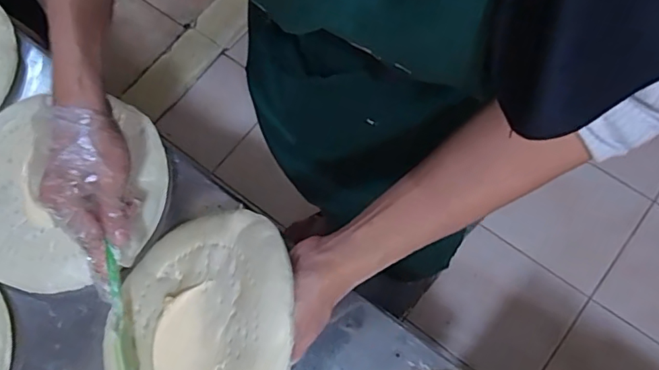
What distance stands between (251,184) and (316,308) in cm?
99.0

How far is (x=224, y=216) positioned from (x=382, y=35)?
0.20 m

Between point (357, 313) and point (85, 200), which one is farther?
point (357, 313)

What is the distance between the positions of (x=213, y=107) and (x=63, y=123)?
1088mm

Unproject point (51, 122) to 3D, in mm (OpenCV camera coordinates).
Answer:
(-203, -46, 354)

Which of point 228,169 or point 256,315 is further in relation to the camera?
point 228,169

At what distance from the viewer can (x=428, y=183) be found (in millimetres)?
357

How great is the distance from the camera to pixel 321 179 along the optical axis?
647mm

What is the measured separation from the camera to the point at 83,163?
351mm

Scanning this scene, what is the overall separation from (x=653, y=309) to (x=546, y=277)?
226 mm

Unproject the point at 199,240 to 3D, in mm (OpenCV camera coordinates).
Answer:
(-109, 47, 411)

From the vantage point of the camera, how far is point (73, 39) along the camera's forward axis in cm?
34.3

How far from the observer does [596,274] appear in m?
1.26

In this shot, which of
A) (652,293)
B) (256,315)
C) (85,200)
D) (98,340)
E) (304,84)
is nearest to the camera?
(256,315)

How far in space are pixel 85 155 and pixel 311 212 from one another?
951 millimetres

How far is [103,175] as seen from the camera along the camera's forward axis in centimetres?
35.9

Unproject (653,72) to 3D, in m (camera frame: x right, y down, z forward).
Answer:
(0.123, -0.042, 0.220)

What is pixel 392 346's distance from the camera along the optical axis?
0.43 m

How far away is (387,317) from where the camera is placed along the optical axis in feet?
1.46

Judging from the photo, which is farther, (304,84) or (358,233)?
(304,84)

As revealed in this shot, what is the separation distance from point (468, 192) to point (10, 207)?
15.79 inches

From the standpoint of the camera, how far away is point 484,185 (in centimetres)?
35.1

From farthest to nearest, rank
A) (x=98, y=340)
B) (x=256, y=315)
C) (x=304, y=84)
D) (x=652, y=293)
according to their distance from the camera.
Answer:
(x=652, y=293) > (x=304, y=84) > (x=98, y=340) > (x=256, y=315)
